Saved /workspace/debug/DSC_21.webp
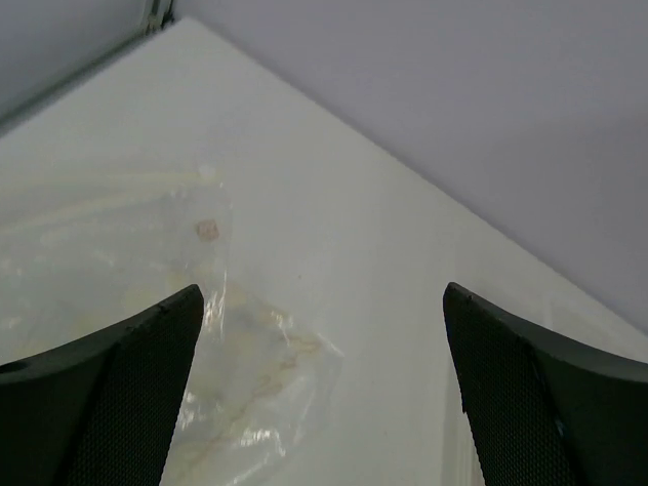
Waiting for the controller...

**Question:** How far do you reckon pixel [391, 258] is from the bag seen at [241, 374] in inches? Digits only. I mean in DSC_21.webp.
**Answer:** 10

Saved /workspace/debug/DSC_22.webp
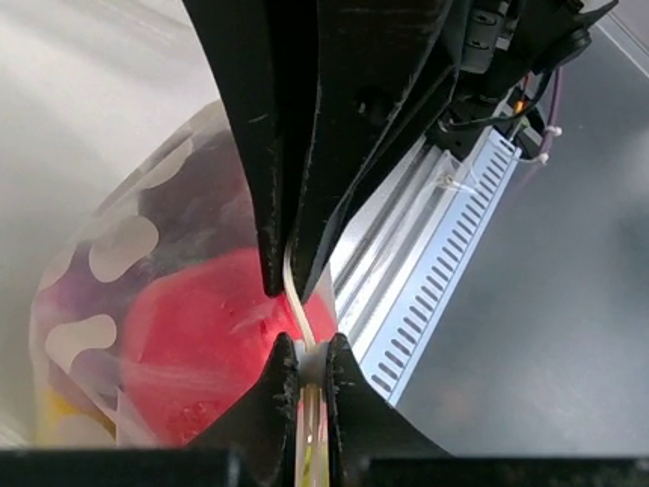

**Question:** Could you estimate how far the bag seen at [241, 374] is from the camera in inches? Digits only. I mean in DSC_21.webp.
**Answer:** 14

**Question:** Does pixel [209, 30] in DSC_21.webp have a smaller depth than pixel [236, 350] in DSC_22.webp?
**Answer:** no

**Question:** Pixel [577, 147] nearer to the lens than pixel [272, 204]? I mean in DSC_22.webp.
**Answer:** no

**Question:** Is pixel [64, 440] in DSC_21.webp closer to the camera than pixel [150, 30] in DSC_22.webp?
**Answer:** yes

